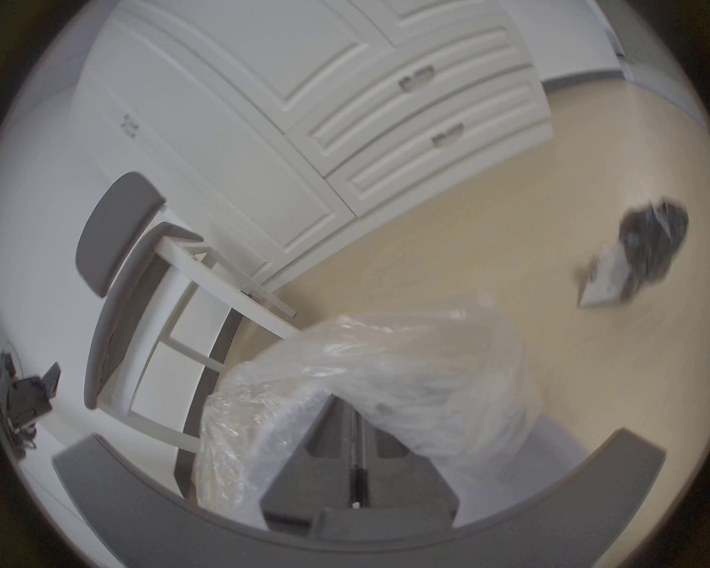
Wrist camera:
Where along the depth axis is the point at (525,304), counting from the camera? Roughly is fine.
The camera is separated from the point at (525,304) by 0.25 metres.

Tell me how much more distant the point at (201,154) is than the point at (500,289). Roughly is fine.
The distance from the camera to the point at (201,154) minus the distance to the point at (500,289) comes out to 0.18 metres.

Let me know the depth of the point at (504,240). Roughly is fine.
The estimated depth of the point at (504,240) from the camera is 0.33 metres.

